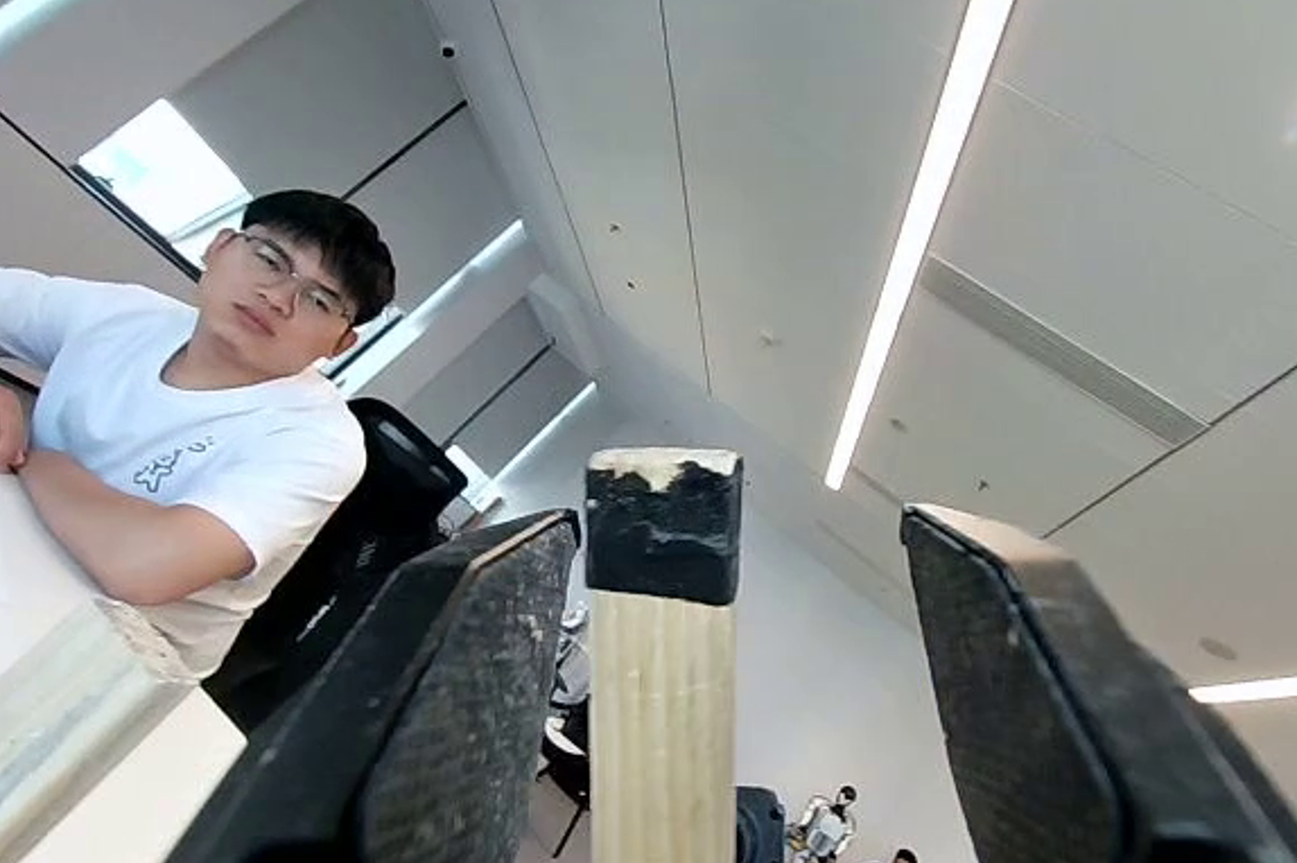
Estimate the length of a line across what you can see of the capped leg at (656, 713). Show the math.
Physical size ~ 2.3 cm
Endpoints: (590, 713), (735, 713)
Size in pixels = 735 - 590 = 145 px
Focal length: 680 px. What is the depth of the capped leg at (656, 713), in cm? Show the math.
Distance = focal length * physical size / size in pixels = 680 * 2.3 / 145 = 10.8 cm
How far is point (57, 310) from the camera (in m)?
0.906
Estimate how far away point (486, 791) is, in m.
0.072
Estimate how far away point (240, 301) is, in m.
0.876
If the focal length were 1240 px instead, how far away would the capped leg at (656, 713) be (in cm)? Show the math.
Distance = focal length * physical size / size in pixels = 1240 * 2.3 / 145 = 19.7 cm
